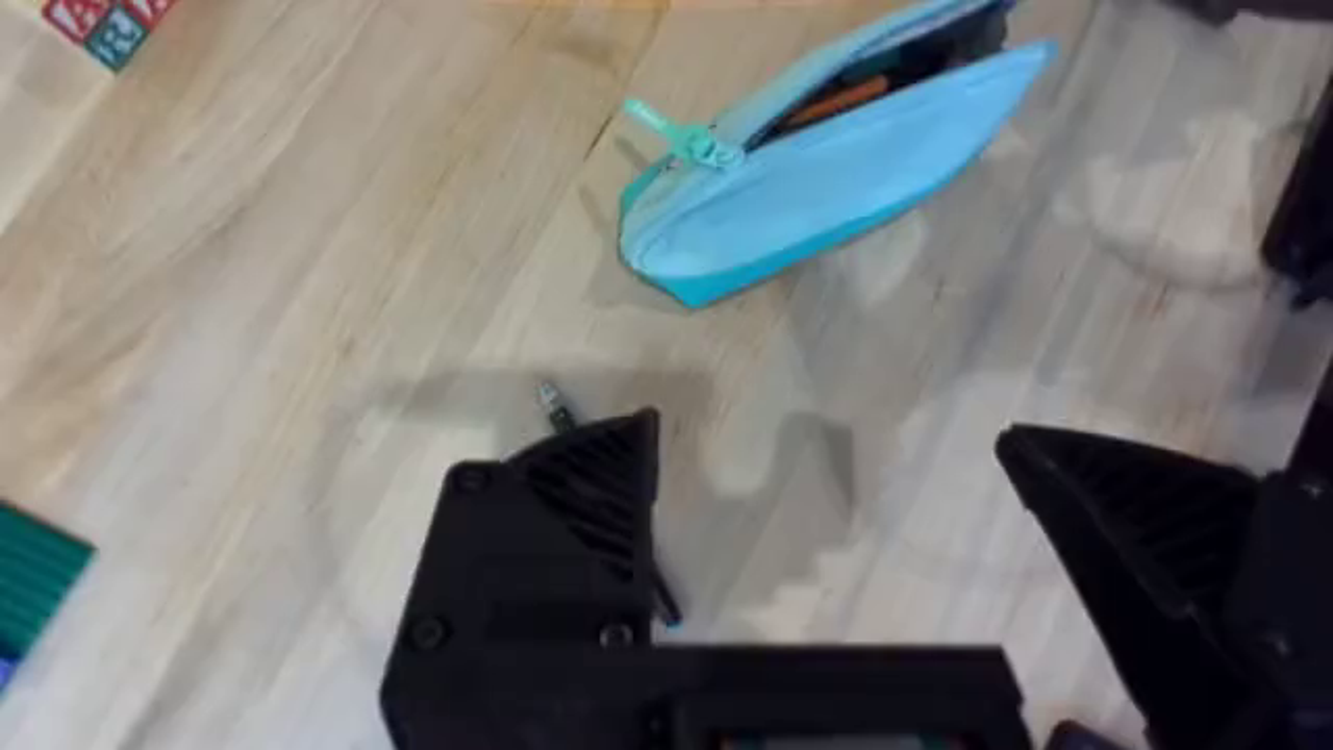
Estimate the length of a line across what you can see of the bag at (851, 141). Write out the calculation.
Actual span ≈ 20.7 cm
Edges: (622, 218), (1031, 82)
Span in the image = √((1031 − 622)² + (218 − 82)²) = 431 px
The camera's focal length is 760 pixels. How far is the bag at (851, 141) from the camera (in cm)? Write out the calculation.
Distance from the camera = focal length × actual span ÷ span in the image = 760 × 20.7 ÷ 431 = 36.5 cm
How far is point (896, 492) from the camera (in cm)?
42.1
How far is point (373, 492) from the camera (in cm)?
38.4
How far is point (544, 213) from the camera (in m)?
0.414
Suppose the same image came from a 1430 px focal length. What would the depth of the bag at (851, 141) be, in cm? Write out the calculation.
Distance from the camera = focal length × actual span ÷ span in the image = 1430 × 20.7 ÷ 431 = 68.7 cm
